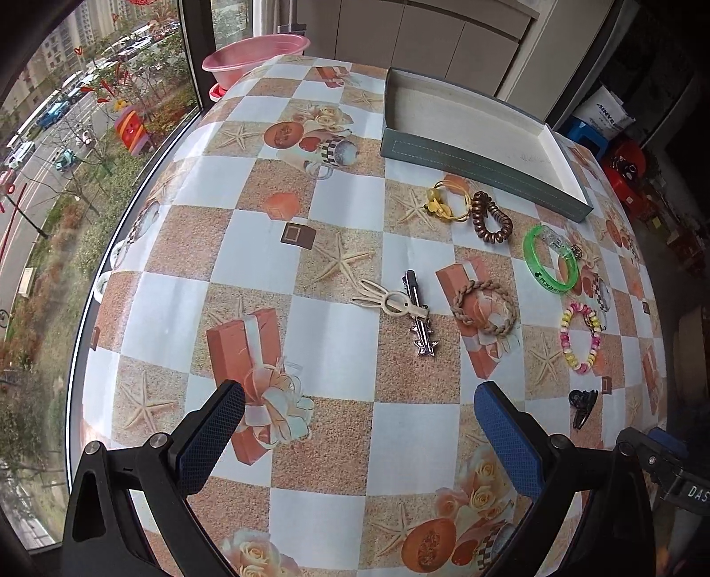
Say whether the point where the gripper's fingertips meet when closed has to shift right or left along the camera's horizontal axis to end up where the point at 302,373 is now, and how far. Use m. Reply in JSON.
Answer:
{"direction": "left", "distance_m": 0.036}

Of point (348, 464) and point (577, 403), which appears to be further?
point (577, 403)

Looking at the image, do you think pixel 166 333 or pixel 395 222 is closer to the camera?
pixel 166 333

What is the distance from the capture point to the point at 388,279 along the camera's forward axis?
0.672 feet

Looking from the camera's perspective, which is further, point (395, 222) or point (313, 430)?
point (395, 222)

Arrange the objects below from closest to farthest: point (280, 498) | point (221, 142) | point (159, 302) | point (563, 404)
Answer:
point (280, 498), point (159, 302), point (563, 404), point (221, 142)

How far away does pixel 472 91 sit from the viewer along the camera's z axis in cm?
31.1

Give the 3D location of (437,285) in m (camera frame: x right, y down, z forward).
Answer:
(0.062, -0.014, 0.209)

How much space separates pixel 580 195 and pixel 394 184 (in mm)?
280

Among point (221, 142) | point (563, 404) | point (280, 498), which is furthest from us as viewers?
point (221, 142)

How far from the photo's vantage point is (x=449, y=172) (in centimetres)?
26.2

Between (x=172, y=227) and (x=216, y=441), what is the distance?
18.7cm

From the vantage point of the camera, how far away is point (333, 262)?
204mm

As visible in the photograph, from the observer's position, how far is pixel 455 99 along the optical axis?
0.331m

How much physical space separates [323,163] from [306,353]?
17.8 centimetres

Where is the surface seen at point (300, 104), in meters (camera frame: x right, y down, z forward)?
(-0.072, -0.248, 0.269)

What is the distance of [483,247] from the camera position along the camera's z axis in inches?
9.07

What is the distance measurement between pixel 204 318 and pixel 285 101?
28.2 centimetres

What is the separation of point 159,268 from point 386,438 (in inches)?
8.24

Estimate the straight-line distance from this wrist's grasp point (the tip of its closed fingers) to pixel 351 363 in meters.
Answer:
0.050

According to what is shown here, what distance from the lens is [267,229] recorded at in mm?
201

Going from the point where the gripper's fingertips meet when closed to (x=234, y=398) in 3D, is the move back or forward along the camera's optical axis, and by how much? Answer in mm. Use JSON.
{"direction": "back", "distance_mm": 32}

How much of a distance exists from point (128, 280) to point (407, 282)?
0.739 feet

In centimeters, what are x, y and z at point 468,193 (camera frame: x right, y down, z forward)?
(11.0, -10.9, 24.1)

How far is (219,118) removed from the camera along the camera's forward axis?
24.1cm

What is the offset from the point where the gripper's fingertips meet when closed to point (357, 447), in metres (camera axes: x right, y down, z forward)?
(0.000, 0.058, 0.030)

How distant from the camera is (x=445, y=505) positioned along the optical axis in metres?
0.150
